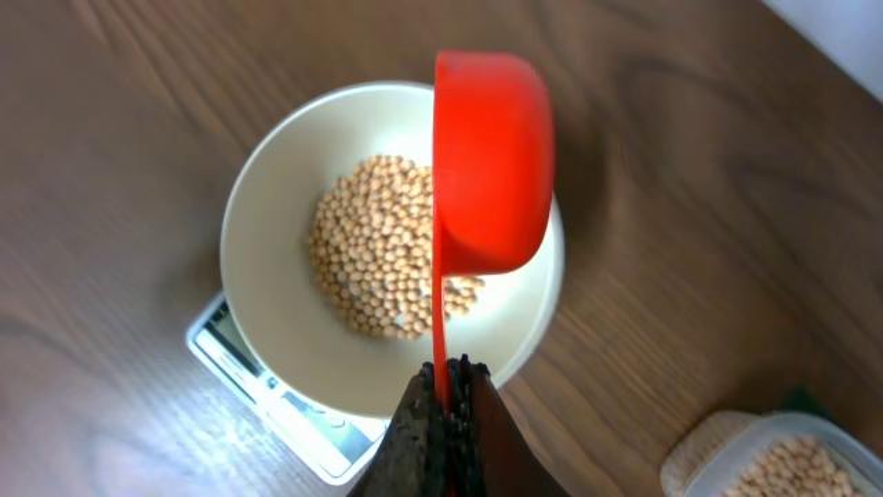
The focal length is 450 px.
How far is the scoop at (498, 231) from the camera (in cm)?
10.6
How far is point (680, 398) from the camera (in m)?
0.319
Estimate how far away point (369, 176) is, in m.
0.276
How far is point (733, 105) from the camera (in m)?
0.322
